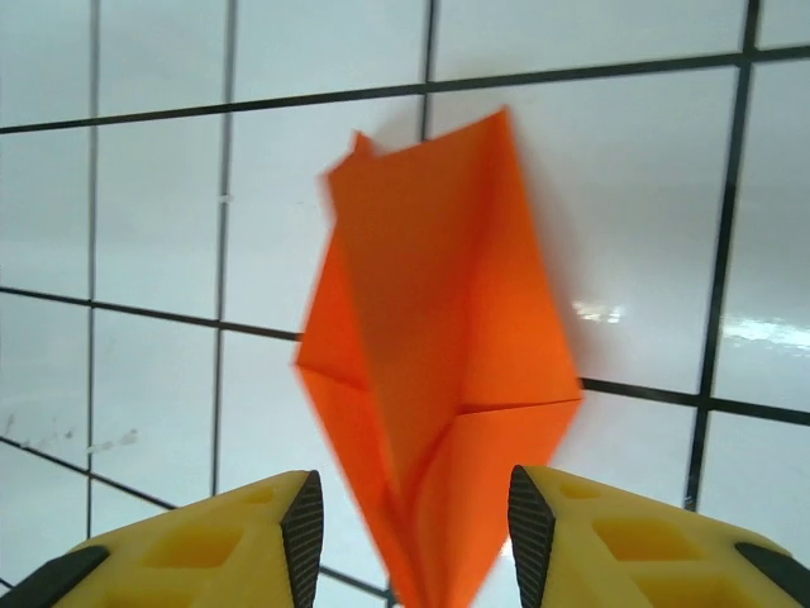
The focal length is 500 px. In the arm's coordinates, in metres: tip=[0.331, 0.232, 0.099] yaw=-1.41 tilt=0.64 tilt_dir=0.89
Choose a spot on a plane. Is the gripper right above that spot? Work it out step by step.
Plane: pixel (437, 380)
Going straight down, the gripper lands at: (526, 408)
Error right in the picture ≈ -0.024 m
Error up in the picture ≈ 0.011 m
Picture right, in the arm's axes = (cos(yaw), sin(yaw)) = (cos(-1.41), sin(-1.41)) = (0.160, -0.987)
Picture up, in the arm's axes = (-sin(yaw), cos(yaw)) = (0.987, 0.160)
Move = error right × picture right + error up × picture up = -0.024 × (0.160, -0.987) + 0.011 × (0.987, 0.160) = (0.007, 0.025) m
New position = tip + move = (0.331, 0.232) + (0.007, 0.025) = (0.338, 0.257) m
Distance to move = √(0.007² + 0.025²) = 0.026 m
Lined up (within 0.02 m)? 0.026 ≥ 0.02, so no
